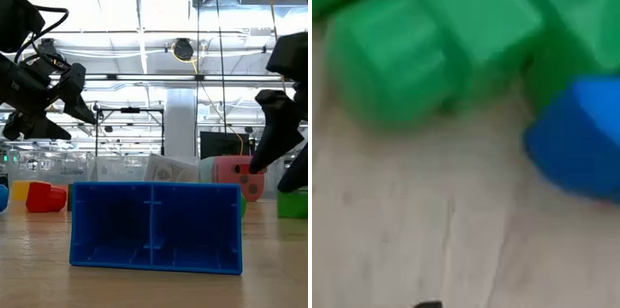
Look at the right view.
Straight-line distance, the spot at pixel (332, 255) to the spot at pixel (446, 238)?
A) 6.0 centimetres
B) 2.6 centimetres
C) 4.0 centimetres
D) 9.2 centimetres

B

From this vantage point, how far off is the spot at pixel (618, 58)?
A) 14.0 centimetres
B) 24.8 centimetres

A

Tell me how far into the scene the spot at pixel (488, 27) sits, measured from the camera.
A) 13.3 centimetres
B) 6.9 centimetres

A

Kindly provide the distance between the spot at pixel (431, 6) and the spot at pixel (618, 58).
A) 1.0 centimetres
B) 2.6 centimetres
C) 4.3 centimetres
D) 1.6 centimetres

C

At what distance from the camera does the spot at pixel (332, 255) appear?
A) 7.9 centimetres
B) 13.8 centimetres

B

Work out how far the spot at pixel (607, 65) is from the camera's viewpoint.
A) 13.9 centimetres
B) 40.6 centimetres
C) 28.4 centimetres
D) 19.9 centimetres

A

What is the distance between the camera and the spot at pixel (431, 6)?
A) 20.7 centimetres
B) 13.3 centimetres

B

